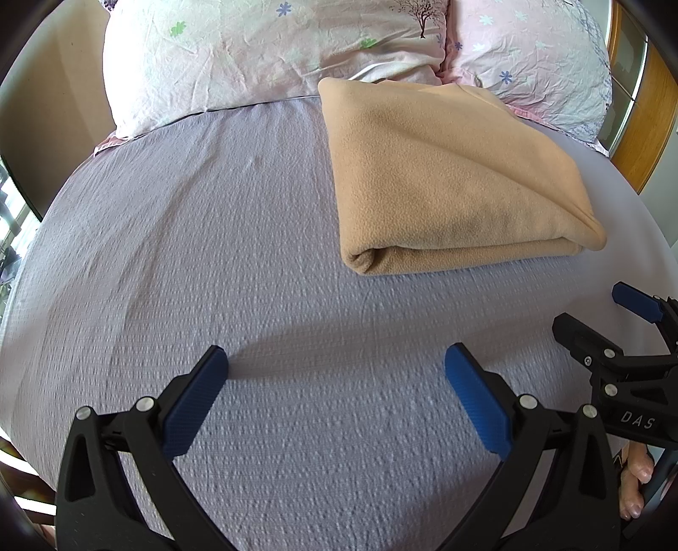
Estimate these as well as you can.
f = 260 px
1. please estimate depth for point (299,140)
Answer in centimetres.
Somewhere near 21.1 centimetres.
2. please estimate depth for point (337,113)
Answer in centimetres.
Somewhere near 14.9 centimetres.
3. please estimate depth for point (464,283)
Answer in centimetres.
Somewhere near 13.2 centimetres.
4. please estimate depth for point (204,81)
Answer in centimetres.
Somewhere near 22.0 centimetres.
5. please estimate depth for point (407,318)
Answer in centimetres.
Somewhere near 12.3 centimetres.
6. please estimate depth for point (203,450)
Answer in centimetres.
Somewhere near 8.6 centimetres.
